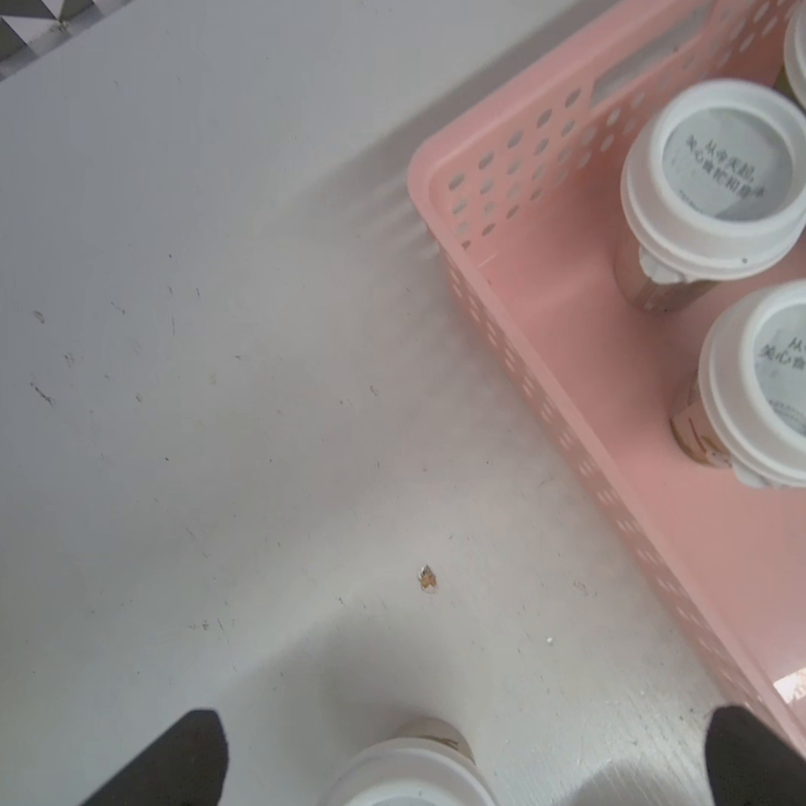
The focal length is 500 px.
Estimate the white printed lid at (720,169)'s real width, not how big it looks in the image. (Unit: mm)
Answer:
69
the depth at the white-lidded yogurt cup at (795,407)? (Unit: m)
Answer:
0.184
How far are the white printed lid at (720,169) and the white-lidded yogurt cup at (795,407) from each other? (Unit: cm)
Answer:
9.3
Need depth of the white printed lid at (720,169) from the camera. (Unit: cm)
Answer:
20.2
